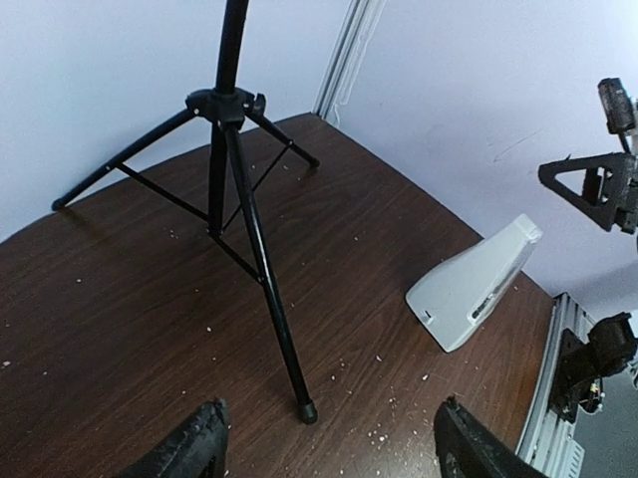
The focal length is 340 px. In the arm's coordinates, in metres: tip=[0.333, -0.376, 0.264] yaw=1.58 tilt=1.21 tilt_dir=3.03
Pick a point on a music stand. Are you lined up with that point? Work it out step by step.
Music stand: at (224, 105)
Going straight down, the gripper lands at: (253, 473)
Error right in the picture ≈ -0.091 m
Error up in the picture ≈ 0.254 m
Picture right, in the arm's axes = (cos(yaw), sin(yaw)) = (cos(1.58), sin(1.58)) = (-0.009, 1.000)
Picture up, in the arm's axes = (-sin(yaw), cos(yaw)) = (-1.000, -0.009)
Move = error right × picture right + error up × picture up = -0.091 × (-0.009, 1.000) + 0.254 × (-1.000, -0.009) = (-0.253, -0.093) m
Goal = tip + move = (0.333, -0.376) + (-0.253, -0.093) = (0.080, -0.469) m
Distance to move = √((-0.253)² + (-0.093)²) = 0.270 m
Lined up (within 0.02 m)? 0.270 ≥ 0.02, so no
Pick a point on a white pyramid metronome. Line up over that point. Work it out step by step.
White pyramid metronome: at (460, 293)
Going straight down, the gripper lands at: (253, 473)
Error right in the picture ≈ 0.221 m
Error up in the picture ≈ 0.208 m
Picture right, in the arm's axes = (cos(yaw), sin(yaw)) = (cos(1.58), sin(1.58)) = (-0.009, 1.000)
Picture up, in the arm's axes = (-sin(yaw), cos(yaw)) = (-1.000, -0.009)
Move = error right × picture right + error up × picture up = 0.221 × (-0.009, 1.000) + 0.208 × (-1.000, -0.009) = (-0.210, 0.219) m
Goal = tip + move = (0.333, -0.376) + (-0.210, 0.219) = (0.123, -0.157) m
Distance to move = √((-0.210)² + 0.219²) = 0.303 m
Lined up before moving (within 0.02 m)? 0.303 ≥ 0.02, so no
